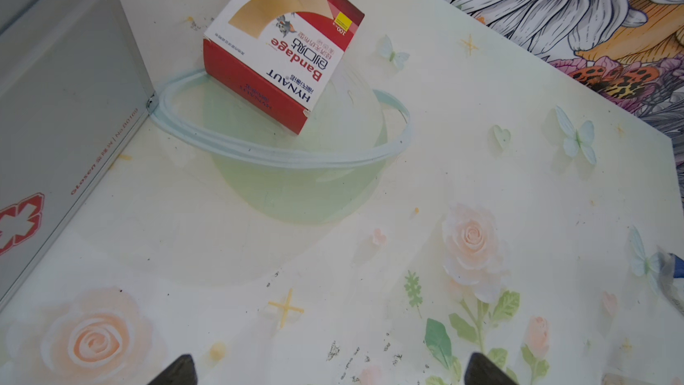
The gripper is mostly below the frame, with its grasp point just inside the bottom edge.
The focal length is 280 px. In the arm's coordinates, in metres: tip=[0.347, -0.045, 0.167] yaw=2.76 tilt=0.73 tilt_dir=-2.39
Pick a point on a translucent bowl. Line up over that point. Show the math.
Translucent bowl: pixel (401, 139)
Going straight down, the gripper lands at: (270, 308)
Gap right in the picture ≈ 0.151 m
Gap up in the picture ≈ 0.176 m
Picture right, in the arm's axes = (cos(yaw), sin(yaw)) = (cos(2.76), sin(2.76)) = (-0.928, 0.372)
Picture up, in the arm's axes = (-sin(yaw), cos(yaw)) = (-0.372, -0.928)
Move = gap right × picture right + gap up × picture up = 0.151 × (-0.928, 0.372) + 0.176 × (-0.372, -0.928) = (-0.206, -0.107) m
Target = tip + move = (0.347, -0.045) + (-0.206, -0.107) = (0.141, -0.152) m
Length of the move = √((-0.206)² + (-0.107)²) = 0.232 m
Lined up already (within 0.02 m)? 0.232 ≥ 0.02, so no
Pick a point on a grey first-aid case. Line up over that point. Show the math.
Grey first-aid case: pixel (35, 148)
Going straight down, the gripper lands at: (270, 308)
Gap right in the picture ≈ -0.136 m
Gap up in the picture ≈ 0.092 m
Picture right, in the arm's axes = (cos(yaw), sin(yaw)) = (cos(2.76), sin(2.76)) = (-0.928, 0.372)
Picture up, in the arm's axes = (-sin(yaw), cos(yaw)) = (-0.372, -0.928)
Move = gap right × picture right + gap up × picture up = -0.136 × (-0.928, 0.372) + 0.092 × (-0.372, -0.928) = (0.092, -0.136) m
Target = tip + move = (0.347, -0.045) + (0.092, -0.136) = (0.439, -0.181) m
Length of the move = √(0.092² + (-0.136)²) = 0.164 m
Lined up already (within 0.02 m)? 0.164 ≥ 0.02, so no
